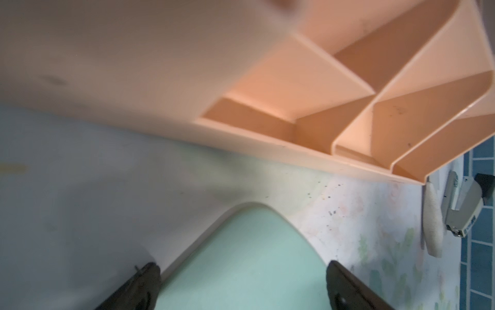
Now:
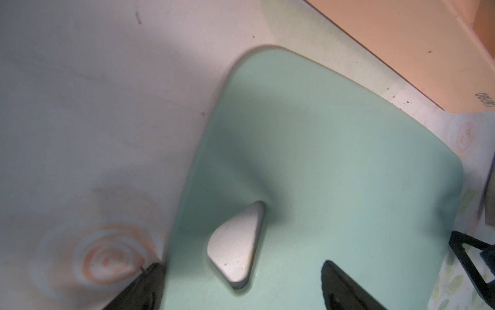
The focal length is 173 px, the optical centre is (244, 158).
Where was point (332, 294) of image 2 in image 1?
on the gripper
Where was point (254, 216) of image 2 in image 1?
out of view
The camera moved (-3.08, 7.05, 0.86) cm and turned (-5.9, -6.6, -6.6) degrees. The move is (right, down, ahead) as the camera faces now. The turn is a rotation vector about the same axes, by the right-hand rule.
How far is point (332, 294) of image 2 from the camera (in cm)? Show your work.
Match in image 1: it moves with the camera, so can't triangulate
Estimated depth ≈ 8.2 cm
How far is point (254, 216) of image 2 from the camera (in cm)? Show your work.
Match in image 1: out of view, so can't triangulate
Estimated depth ≈ 11.3 cm
